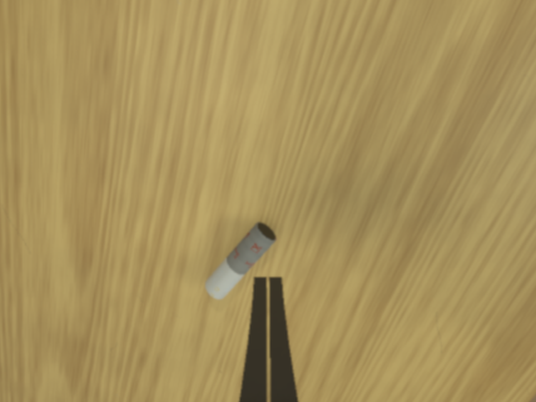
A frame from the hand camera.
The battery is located 6.9 centimeters from the end effector's fingertips.
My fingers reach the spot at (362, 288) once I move 5.8 centimeters right, 6.2 centimeters down and 7.0 centimeters forward.
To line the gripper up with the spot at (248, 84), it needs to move 1.0 centimeters left.
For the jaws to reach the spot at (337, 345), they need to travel 4.7 centimeters right, 10.8 centimeters down and 6.9 centimeters forward.
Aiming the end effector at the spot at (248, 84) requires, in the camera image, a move up.
